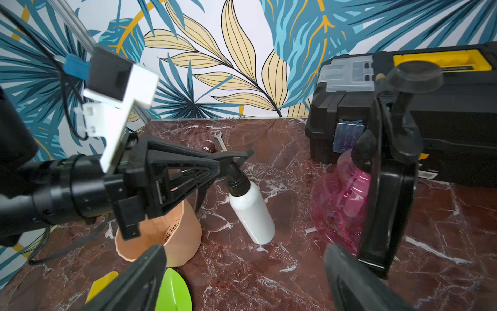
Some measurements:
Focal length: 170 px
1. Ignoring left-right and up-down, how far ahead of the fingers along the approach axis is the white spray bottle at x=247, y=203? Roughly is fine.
13 cm
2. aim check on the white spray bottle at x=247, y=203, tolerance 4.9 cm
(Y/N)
N
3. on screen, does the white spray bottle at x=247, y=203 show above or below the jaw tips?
above
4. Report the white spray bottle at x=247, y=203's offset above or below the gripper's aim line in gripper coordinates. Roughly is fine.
9 cm down
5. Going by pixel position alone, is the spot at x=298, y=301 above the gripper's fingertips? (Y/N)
N
